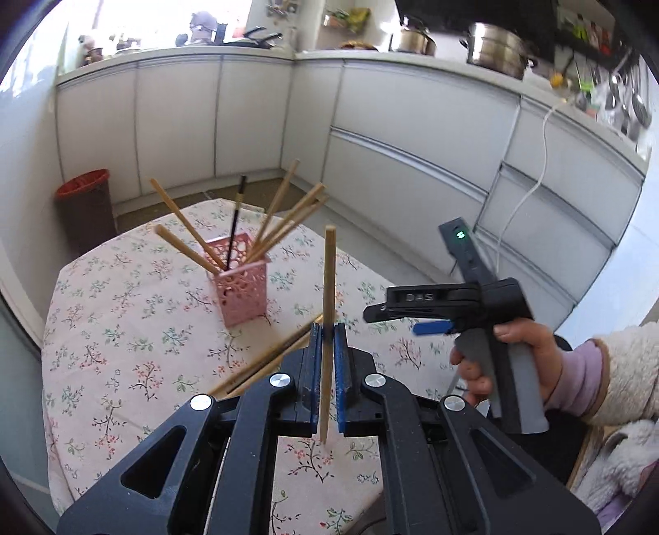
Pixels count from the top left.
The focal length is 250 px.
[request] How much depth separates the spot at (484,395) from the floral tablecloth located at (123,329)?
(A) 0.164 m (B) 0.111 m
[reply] B
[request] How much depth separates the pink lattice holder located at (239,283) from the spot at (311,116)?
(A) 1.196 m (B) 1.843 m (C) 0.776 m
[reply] C
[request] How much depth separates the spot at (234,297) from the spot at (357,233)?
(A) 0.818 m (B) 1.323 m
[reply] A
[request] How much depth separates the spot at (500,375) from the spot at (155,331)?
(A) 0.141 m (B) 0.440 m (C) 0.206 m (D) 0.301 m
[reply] A
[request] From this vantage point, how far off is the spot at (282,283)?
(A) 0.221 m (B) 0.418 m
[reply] B
